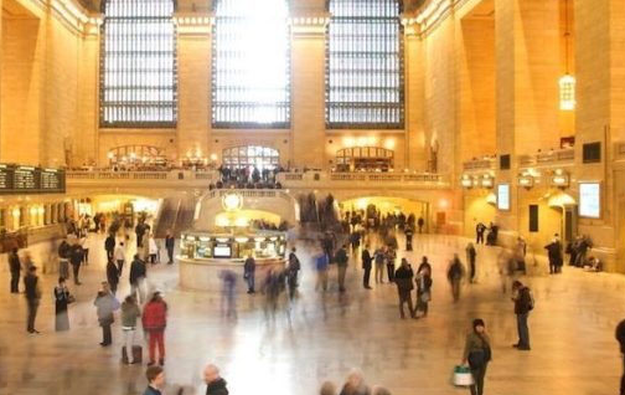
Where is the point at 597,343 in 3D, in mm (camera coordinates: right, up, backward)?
(4086, -2091, -12423)

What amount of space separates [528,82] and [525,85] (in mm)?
167

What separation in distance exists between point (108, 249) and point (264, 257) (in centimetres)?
362

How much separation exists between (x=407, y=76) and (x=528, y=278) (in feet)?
92.9

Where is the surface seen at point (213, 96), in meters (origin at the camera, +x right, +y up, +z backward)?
(-5.86, 6.00, -46.90)

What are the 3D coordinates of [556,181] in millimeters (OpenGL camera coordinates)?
(7365, 522, -25622)

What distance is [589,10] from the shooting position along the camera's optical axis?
77.4 feet

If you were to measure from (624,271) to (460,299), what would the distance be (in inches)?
293

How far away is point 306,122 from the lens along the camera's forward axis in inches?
1841

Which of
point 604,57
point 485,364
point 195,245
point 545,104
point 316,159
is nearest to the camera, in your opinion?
point 485,364

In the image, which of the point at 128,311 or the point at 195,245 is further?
the point at 195,245

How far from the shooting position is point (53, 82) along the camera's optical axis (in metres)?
38.1

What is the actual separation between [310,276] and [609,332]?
8.32m

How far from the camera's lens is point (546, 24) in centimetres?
2989

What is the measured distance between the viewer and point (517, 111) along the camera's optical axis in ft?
96.9

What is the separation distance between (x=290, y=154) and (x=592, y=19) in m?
25.3

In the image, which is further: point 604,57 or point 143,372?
point 604,57

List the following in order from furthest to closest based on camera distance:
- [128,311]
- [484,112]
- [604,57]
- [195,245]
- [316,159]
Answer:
[316,159]
[484,112]
[604,57]
[195,245]
[128,311]

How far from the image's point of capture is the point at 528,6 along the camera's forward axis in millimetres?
29885

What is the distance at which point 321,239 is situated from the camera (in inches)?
912

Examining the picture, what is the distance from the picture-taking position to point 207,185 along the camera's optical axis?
37.4 metres

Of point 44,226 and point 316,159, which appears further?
point 316,159

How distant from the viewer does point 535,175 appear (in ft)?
91.4
